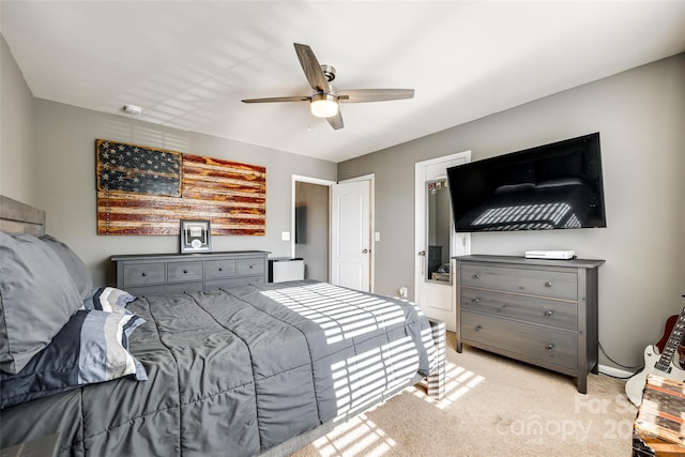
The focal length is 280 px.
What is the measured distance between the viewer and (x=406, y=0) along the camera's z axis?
1.65 meters

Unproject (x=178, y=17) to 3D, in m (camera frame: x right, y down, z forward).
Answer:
(-1.02, -1.30, 1.76)

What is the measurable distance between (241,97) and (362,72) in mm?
1218

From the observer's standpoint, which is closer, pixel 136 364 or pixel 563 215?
pixel 136 364

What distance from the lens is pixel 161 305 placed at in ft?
6.61

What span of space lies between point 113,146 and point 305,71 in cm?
256

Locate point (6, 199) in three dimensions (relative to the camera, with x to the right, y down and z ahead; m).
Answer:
(-1.86, -0.16, 1.58)

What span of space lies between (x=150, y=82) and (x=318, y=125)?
5.51 ft

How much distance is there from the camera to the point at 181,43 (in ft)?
6.53

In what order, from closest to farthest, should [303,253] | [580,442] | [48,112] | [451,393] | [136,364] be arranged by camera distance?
[136,364]
[580,442]
[451,393]
[48,112]
[303,253]

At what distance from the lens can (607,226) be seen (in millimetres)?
2412

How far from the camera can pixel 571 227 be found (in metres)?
2.40

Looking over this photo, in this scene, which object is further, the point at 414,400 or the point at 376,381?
the point at 414,400

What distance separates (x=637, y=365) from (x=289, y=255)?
3.95 meters

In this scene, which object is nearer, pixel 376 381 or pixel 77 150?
pixel 376 381

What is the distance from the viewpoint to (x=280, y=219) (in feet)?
14.4

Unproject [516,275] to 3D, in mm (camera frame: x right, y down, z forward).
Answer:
(1537, 416, 2514)

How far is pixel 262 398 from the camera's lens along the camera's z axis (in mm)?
1271

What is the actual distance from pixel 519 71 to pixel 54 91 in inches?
162

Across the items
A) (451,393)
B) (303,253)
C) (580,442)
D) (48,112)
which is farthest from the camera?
(303,253)

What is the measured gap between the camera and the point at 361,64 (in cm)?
222

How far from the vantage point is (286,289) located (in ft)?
8.32

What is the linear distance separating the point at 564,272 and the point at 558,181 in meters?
0.79
